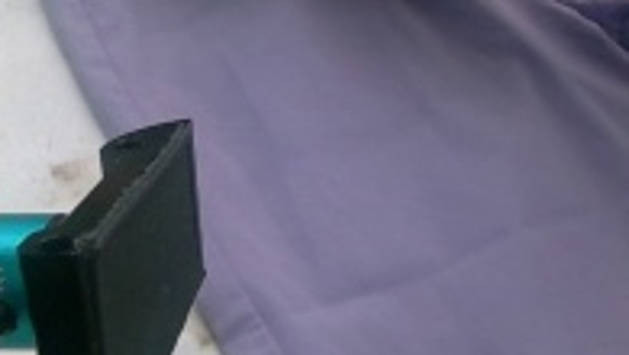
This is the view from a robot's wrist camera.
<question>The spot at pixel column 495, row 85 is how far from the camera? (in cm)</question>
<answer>Approximately 27.3 centimeters.</answer>
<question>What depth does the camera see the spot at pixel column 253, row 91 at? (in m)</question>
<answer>Approximately 0.248 meters.</answer>
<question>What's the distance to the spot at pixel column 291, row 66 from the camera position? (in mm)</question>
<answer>Approximately 262 millimeters.</answer>
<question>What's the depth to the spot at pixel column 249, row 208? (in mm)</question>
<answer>Approximately 205 millimeters.</answer>
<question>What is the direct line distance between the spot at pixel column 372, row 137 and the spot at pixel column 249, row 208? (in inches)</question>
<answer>Approximately 2.2 inches.</answer>
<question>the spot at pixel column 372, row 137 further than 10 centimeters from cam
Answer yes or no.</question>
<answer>Yes.</answer>
